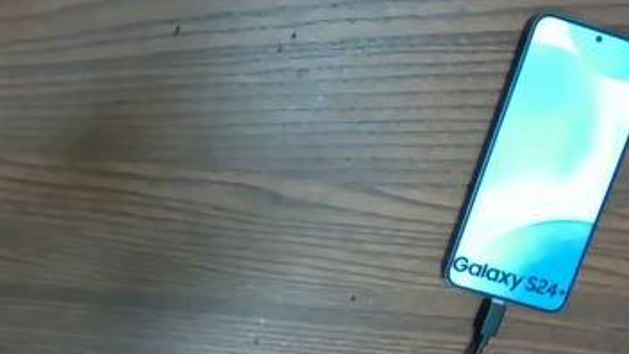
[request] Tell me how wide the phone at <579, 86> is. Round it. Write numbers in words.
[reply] Eight centimetres.
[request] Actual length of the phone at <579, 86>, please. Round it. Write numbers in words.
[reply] Sixteen centimetres.
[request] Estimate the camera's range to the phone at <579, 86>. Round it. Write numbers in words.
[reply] Thirty-two centimetres.
